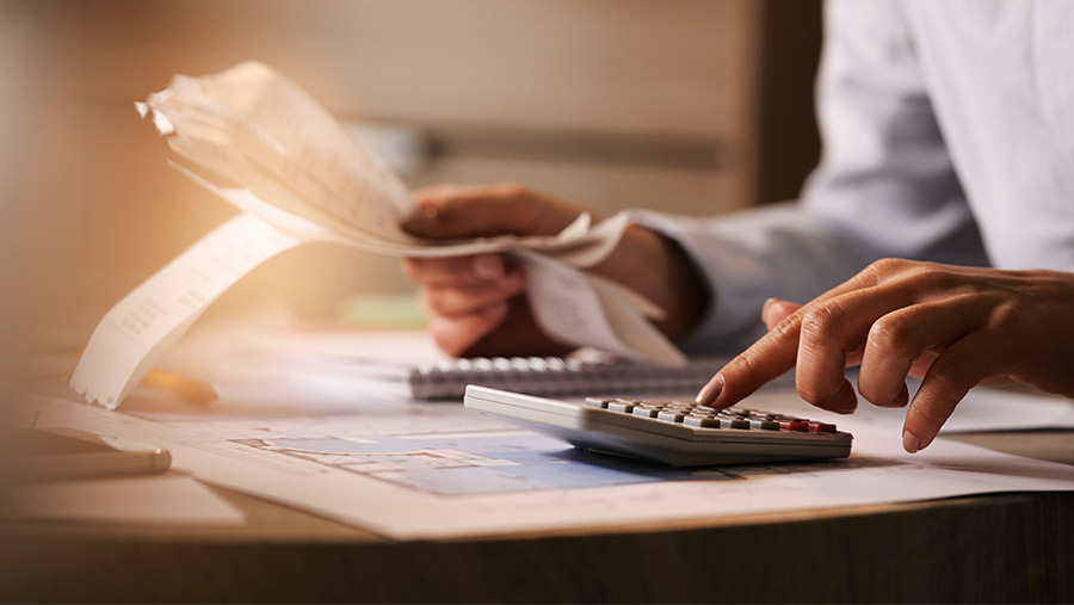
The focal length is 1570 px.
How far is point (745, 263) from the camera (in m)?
0.949
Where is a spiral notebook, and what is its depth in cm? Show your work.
Pixel: (454, 375)
Edge pixels: (242, 350), (708, 378)
Span in the image = √((708 − 242)² + (378 − 350)²) = 467 px
Real span ≈ 23.0 cm
Distance from the camera = focal length × real span / span in the image = 1570 × 23.0 / 467 = 77.3 cm
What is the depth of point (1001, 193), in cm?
82.7
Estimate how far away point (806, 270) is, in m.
0.978
